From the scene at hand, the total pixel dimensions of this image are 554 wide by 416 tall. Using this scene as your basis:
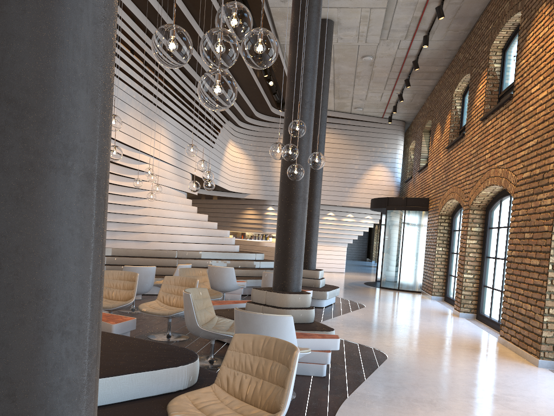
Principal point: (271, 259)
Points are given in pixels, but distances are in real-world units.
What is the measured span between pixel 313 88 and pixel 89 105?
5.54m

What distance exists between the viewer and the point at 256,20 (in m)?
10.2

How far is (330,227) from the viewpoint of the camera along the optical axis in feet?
64.1

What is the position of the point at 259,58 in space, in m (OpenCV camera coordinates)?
(-0.05, -0.86, 2.05)

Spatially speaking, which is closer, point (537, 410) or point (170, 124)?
point (537, 410)

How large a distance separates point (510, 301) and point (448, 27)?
6.60m

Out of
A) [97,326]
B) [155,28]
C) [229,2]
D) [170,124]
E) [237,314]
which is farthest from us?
[170,124]

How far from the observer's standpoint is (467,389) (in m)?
4.77

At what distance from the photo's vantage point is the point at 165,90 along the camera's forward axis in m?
10.5

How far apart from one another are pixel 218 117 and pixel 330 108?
4486 millimetres

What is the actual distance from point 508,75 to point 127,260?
8150 millimetres

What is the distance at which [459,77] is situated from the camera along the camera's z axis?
1129 cm

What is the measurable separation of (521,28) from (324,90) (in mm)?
3874

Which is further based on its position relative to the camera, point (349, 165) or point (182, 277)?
point (349, 165)

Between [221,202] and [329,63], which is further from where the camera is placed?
[221,202]

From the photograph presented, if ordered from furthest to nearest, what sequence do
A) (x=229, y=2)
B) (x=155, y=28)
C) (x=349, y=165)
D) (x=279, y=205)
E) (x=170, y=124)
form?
1. (x=349, y=165)
2. (x=170, y=124)
3. (x=155, y=28)
4. (x=279, y=205)
5. (x=229, y=2)

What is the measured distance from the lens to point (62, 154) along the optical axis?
0.69m

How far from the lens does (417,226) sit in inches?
548

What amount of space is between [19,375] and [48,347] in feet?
0.17

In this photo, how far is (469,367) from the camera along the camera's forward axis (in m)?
5.64

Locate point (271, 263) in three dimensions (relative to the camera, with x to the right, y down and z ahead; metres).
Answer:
(0.01, 0.10, 12.08)

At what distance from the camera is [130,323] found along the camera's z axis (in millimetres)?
5236

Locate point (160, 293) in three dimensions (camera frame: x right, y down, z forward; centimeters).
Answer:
(-147, 45, 635)
